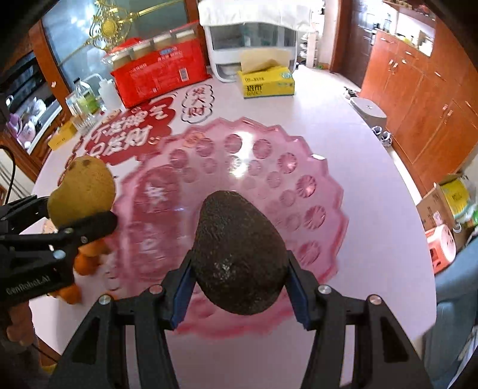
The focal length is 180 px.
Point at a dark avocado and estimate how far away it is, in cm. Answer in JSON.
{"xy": [239, 261], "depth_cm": 8.3}
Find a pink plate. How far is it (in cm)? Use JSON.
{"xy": [272, 168], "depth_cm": 24.7}
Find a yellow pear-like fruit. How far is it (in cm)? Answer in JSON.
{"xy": [87, 192], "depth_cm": 9.5}
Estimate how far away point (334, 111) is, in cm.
36.1
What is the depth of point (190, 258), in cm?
10.3
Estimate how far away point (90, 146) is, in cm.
39.0
